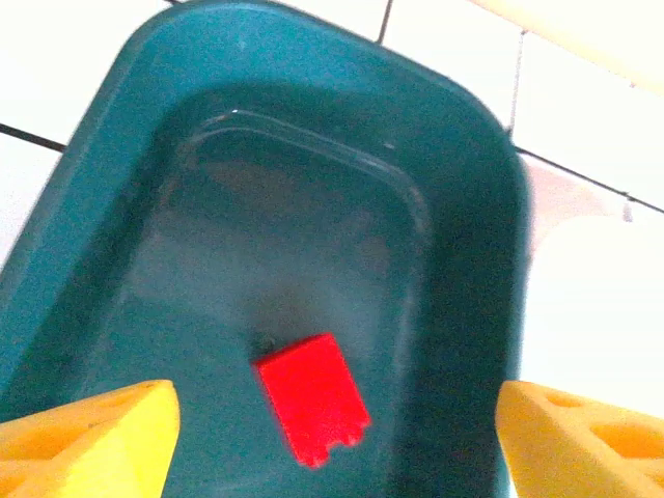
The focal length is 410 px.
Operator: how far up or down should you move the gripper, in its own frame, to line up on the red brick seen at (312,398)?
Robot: Down 4.7 centimetres.
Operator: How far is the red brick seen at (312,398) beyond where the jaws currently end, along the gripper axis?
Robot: Approximately 4.6 centimetres.
